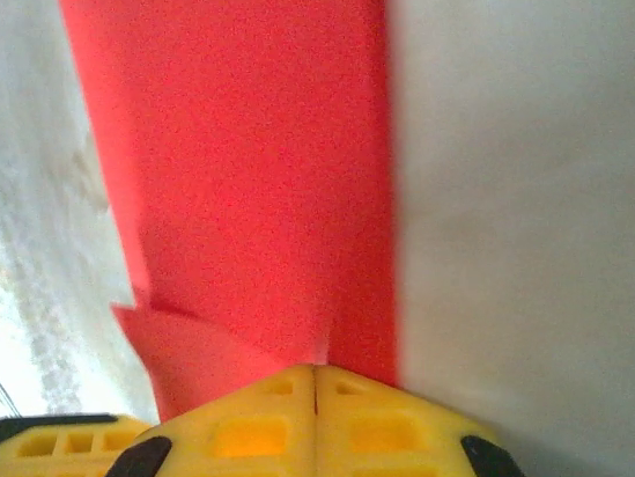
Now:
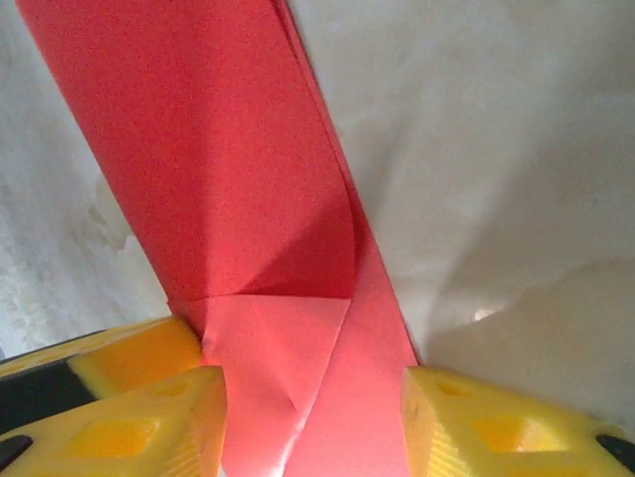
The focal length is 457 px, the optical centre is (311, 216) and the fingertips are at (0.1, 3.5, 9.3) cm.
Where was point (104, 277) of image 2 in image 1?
[77, 229]
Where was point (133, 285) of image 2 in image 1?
[108, 251]
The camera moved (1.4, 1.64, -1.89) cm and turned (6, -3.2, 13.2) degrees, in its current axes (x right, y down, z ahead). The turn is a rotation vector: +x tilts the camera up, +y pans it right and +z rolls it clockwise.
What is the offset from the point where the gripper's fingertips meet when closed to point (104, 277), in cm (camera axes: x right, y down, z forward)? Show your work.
Match in image 1: (77, 229)
Lens distortion: small
Corrected for the turn = (77, 229) rotated by (-6, 3.2, -13.2) degrees = (119, 326)
Disparity in y = 326 − 277 = 49 px
Pixels from centre = 326 − 216 = 110 px
Depth = (focal length × move down − pixels from centre × move ahead) ÷ disparity = (457 × 1.64 − 110 × (-1.89)) ÷ 49 = (749.48 − (-207.9)) ÷ 49 = 957.38 ÷ 49 = 19.5 cm
Right of the camera = (x − centre x) × depth ÷ focal length = (104 − 311) × 19.5 ÷ 457 = -8.8 cm
Down from the camera = (y − centre y) × depth ÷ focal length = (277 − 216) × 19.5 ÷ 457 = 2.6 cm
From the fingertips = (right, down, depth) − fingertips = (-8.8, 2.6, 19.5) − (0.1, 3.5, 9.3) = (-8.9, -0.9, 10.2) cm
Between the fingers? no
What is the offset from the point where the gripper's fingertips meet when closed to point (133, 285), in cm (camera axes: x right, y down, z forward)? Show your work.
Match in image 1: (108, 251)
Lens distortion: small
Corrected for the turn = (108, 251) rotated by (-6, 3.2, -13.2) degrees = (153, 341)
Disparity in y = 341 − 285 = 56 px
Pixels from centre = 341 − 216 = 125 px
Depth = (focal length × move down − pixels from centre × move ahead) ÷ disparity = (457 × 1.64 − 125 × (-1.89)) ÷ 56 = (749.48 − (-236.25)) ÷ 56 = 985.73 ÷ 56 = 17.6 cm
Right of the camera = (x − centre x) × depth ÷ focal length = (133 − 311) × 17.6 ÷ 457 = -6.9 cm
Down from the camera = (y − centre y) × depth ÷ focal length = (285 − 216) × 17.6 ÷ 457 = 2.7 cm
From the fingertips = (right, down, depth) − fingertips = (-6.9, 2.7, 17.6) − (0.1, 3.5, 9.3) = (-7.0, -0.8, 8.3) cm
Between the fingers? no
